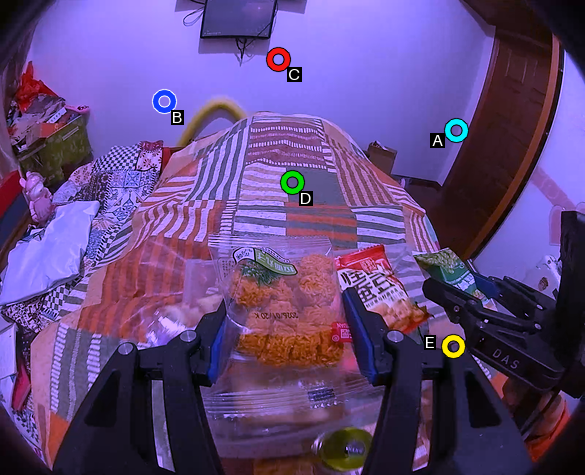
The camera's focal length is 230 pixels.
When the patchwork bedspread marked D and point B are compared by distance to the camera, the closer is the patchwork bedspread marked D.
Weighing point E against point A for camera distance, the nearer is point E.
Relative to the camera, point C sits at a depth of 1046 millimetres.
